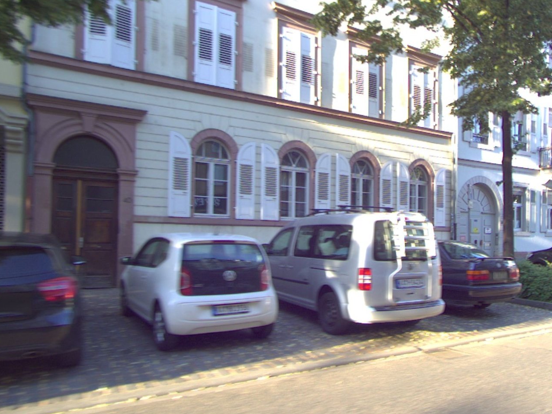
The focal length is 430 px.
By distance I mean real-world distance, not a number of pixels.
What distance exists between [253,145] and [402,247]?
7.51 m

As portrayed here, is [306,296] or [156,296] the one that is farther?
[306,296]

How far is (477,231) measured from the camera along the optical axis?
1739 centimetres

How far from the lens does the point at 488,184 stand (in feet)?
57.1

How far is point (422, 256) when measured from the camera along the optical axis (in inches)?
239

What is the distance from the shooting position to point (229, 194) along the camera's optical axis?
12.3 m

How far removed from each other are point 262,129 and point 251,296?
788 centimetres

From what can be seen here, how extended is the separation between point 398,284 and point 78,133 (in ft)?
28.4

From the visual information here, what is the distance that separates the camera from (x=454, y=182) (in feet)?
53.7

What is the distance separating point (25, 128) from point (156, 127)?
9.39 feet

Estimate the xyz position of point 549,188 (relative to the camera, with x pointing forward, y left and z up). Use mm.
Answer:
(19685, -13226, 885)

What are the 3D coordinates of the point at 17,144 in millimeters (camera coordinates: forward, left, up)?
(10044, 5718, 1329)

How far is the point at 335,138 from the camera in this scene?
14012 millimetres

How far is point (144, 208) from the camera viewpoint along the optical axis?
11.3m

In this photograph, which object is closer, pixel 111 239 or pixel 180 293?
pixel 180 293

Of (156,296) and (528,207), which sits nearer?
(156,296)

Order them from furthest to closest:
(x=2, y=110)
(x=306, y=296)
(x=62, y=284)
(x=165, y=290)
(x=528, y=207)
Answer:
(x=528, y=207)
(x=2, y=110)
(x=306, y=296)
(x=165, y=290)
(x=62, y=284)

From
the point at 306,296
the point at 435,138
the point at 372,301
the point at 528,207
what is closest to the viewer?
the point at 372,301

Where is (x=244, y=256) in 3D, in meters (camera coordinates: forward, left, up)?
(6.00, 0.43, -0.67)

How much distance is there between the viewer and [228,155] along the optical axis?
12.5 metres

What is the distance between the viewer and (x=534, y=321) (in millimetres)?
7256

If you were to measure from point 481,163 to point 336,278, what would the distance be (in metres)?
13.6

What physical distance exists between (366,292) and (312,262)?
1266 millimetres
